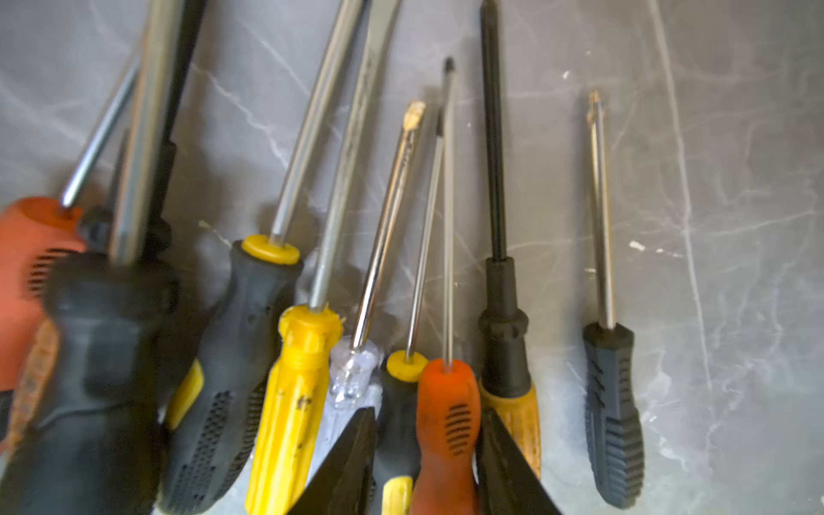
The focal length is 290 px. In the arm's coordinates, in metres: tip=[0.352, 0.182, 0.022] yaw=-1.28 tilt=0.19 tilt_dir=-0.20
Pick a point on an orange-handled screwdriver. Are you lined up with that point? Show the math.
Orange-handled screwdriver: at (449, 424)
Going straight down, the gripper lands at: (418, 423)
Error right in the image ≈ 0.007 m
Error up in the image ≈ 0.013 m
Image right, in the arm's axes = (cos(yaw), sin(yaw)) = (cos(-1.28), sin(-1.28)) = (0.287, -0.958)
Image up, in the arm's axes = (-sin(yaw), cos(yaw)) = (0.958, 0.287)
Move = error right * image right + error up * image up = 0.007 * (0.287, -0.958) + 0.013 * (0.958, 0.287) = (0.014, -0.003) m
New position = tip + move = (0.352, 0.182) + (0.014, -0.003) = (0.366, 0.179) m
Distance to move = sqrt(0.014^2 + (-0.003)^2) = 0.014 m
Lined up (within 0.02 m)? 0.014 < 0.02, so yes
